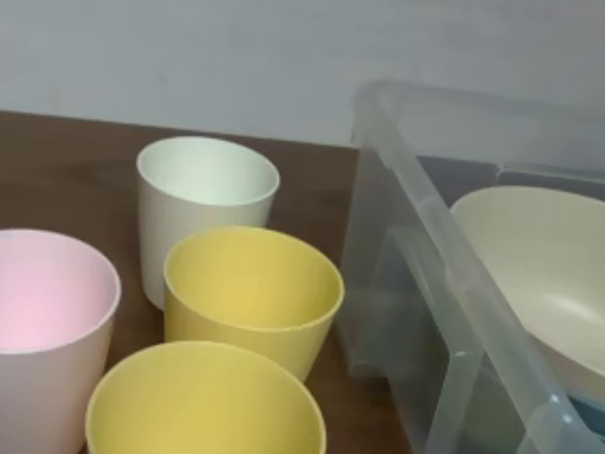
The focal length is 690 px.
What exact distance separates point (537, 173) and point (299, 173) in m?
0.21

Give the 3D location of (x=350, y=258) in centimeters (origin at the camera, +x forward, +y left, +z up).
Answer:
(39.4, -2.6, -1.8)

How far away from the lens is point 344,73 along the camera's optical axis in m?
0.60

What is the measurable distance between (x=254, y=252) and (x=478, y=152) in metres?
0.15

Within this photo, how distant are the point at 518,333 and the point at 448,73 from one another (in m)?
0.45

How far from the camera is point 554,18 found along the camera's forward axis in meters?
0.61

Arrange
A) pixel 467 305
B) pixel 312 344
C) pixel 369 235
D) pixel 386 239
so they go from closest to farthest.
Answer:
pixel 467 305
pixel 312 344
pixel 386 239
pixel 369 235

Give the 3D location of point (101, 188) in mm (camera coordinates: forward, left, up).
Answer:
(488, 145, 27)

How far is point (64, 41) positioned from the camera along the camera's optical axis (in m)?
0.55

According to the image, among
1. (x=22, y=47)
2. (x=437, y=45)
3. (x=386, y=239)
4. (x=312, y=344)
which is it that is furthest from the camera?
(x=437, y=45)

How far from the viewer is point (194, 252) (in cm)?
29.9

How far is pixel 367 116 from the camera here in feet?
1.15

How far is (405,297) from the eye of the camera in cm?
32.9

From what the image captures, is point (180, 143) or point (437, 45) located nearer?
point (180, 143)

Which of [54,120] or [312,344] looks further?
[54,120]

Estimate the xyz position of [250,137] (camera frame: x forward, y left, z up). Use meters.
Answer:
(0.614, 0.047, 0.078)

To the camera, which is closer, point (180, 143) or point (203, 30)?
point (180, 143)

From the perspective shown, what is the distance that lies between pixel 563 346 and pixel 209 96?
0.35 m

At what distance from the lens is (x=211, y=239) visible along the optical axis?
0.30m

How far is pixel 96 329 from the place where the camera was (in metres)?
0.24

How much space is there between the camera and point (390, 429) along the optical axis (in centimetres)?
34.4

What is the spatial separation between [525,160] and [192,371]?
249mm

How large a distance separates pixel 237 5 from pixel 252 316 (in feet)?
1.05
